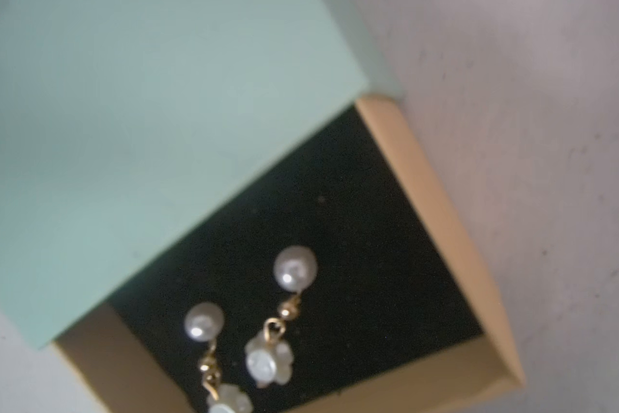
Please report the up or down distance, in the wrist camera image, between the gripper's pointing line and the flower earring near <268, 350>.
Up: 1.9 cm

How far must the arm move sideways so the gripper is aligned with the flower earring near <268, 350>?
Left: 2.3 cm

